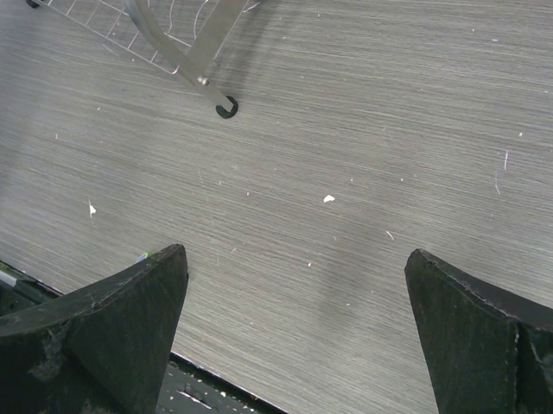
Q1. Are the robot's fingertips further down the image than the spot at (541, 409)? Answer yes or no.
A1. no

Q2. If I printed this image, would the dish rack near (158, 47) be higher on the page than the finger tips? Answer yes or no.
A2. yes

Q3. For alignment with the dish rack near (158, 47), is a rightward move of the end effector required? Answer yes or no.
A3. no

